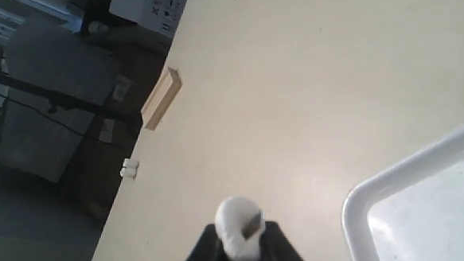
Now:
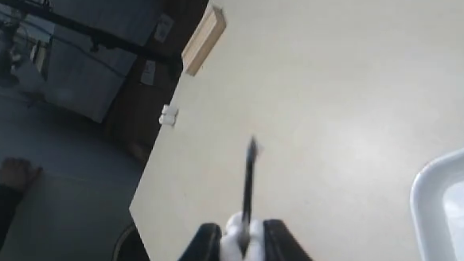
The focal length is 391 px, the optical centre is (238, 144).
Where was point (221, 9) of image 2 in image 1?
[176, 70]
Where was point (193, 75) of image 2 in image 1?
[153, 129]
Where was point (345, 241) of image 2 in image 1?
out of view
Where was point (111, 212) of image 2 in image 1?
out of view
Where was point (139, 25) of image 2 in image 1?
[97, 85]
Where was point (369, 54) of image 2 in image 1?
[303, 103]
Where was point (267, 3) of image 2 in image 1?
[217, 64]
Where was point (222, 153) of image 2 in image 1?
[183, 199]
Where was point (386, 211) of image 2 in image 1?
[325, 233]
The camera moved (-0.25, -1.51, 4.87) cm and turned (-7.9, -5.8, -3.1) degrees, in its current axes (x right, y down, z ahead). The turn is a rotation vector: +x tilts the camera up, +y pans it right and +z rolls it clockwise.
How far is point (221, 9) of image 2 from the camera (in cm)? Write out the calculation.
In image 1: (176, 70)
Lens distortion: small
Without the rotation = (176, 70) rotated by (7.9, 5.8, 3.1) degrees = (220, 11)
Disparity in y = 11 - 9 = 2 px, too small to triangulate
Depth by eye ≈ 66.6 cm
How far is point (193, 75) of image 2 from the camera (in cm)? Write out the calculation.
In image 1: (153, 129)
Lens distortion: small
Without the rotation = (153, 129) rotated by (7.9, 5.8, 3.1) degrees = (195, 72)
Disparity in y = 72 - 75 = -3 px, too small to triangulate
Depth by eye ≈ 69.9 cm
